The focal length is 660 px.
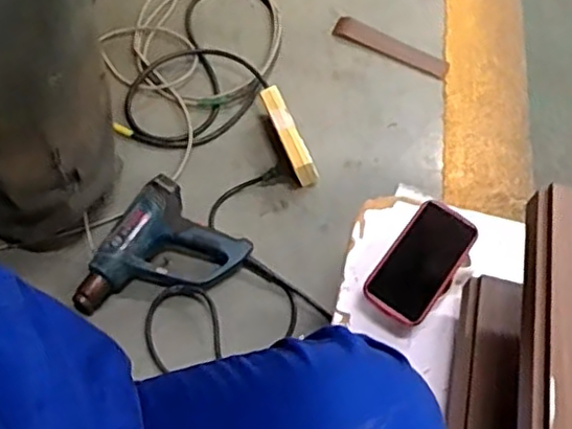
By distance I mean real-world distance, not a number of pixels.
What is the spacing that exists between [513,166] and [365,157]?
0.263 metres

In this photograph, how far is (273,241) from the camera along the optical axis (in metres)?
1.085

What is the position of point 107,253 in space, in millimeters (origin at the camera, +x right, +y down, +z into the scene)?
(-269, 59, 992)

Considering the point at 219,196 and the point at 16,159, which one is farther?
the point at 219,196

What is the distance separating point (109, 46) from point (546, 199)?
36.10 inches

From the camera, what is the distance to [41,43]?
783mm

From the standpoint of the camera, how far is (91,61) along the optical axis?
86.3 centimetres

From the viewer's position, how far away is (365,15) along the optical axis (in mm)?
1338

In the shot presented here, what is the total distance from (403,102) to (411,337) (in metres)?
0.540

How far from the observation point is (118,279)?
991 mm

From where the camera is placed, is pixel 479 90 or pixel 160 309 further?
pixel 479 90

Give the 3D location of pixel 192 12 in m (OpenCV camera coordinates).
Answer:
(-0.185, -0.401, 1.313)

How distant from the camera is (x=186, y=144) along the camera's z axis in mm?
1165

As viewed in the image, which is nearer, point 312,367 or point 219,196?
point 312,367

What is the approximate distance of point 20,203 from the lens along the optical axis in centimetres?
97.8

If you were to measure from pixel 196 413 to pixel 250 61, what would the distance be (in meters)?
0.944

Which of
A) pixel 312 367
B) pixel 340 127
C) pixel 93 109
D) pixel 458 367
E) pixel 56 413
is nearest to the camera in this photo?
pixel 56 413

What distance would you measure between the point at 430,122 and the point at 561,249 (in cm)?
60.9

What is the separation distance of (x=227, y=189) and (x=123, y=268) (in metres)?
0.228

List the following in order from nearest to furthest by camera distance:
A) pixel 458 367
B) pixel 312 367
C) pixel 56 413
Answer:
pixel 56 413 → pixel 312 367 → pixel 458 367

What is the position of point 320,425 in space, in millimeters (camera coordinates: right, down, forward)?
(18, 109, 344)

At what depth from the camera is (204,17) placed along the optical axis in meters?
1.309

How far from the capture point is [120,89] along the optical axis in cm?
120.9
